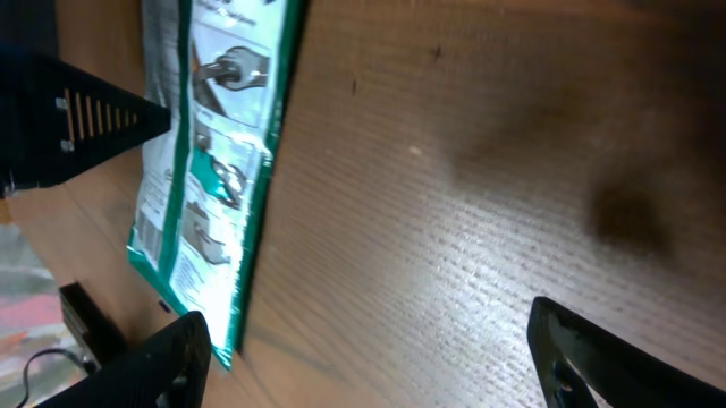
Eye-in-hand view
Input: Which of the surface at (208, 285) and the surface at (438, 340) is at the greater distance from the camera?
Output: the surface at (208, 285)
Input: Which of the surface at (659, 36) and the surface at (238, 241) is at the greater distance from the camera?
Output: the surface at (238, 241)
Input: Which of the surface at (302, 60) and the surface at (248, 245) is at the greater distance from the camera?
Output: the surface at (248, 245)
Input: Find the depth of the surface at (520, 367). A rough figure will do.
Output: 13 centimetres
Input: Compute the norm of the vector from the surface at (208, 285) to the surface at (438, 340). A rough figure will do.
Output: 17 centimetres
